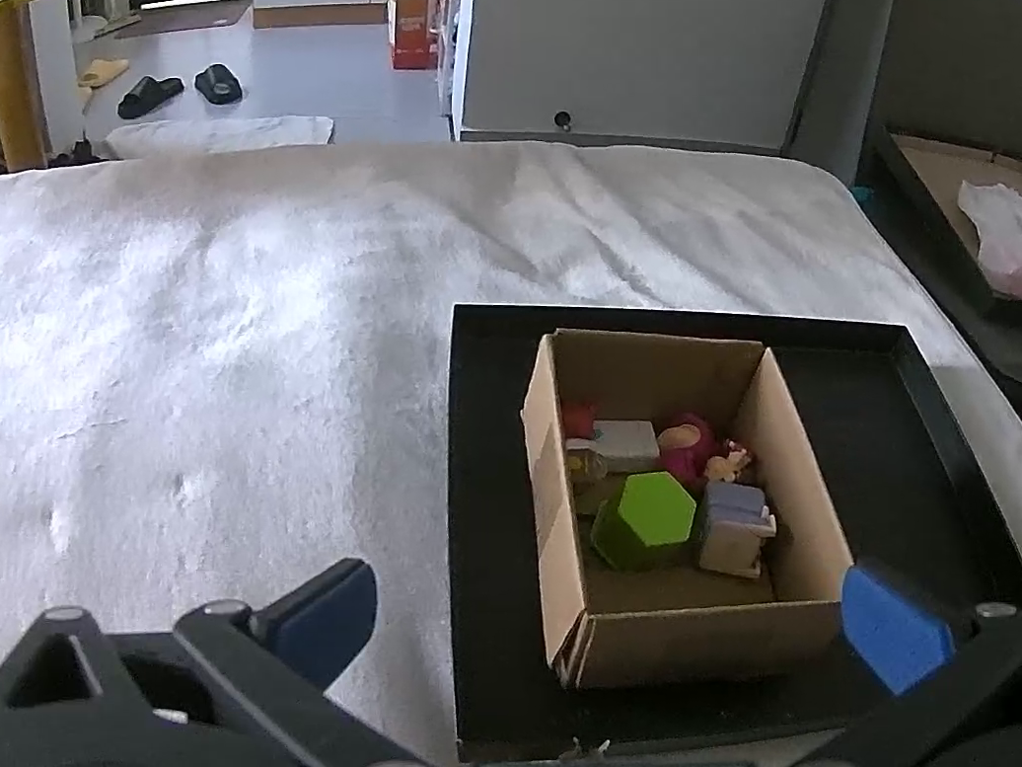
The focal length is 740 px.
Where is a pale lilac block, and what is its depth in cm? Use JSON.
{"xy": [735, 521], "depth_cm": 44.9}
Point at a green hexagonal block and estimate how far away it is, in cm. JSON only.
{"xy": [648, 518], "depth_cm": 43.9}
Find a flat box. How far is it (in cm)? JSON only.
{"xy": [995, 227], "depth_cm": 87.1}
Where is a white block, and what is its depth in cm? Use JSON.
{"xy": [626, 441], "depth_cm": 51.4}
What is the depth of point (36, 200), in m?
0.69
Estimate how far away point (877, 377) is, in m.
0.67
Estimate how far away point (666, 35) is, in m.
1.78
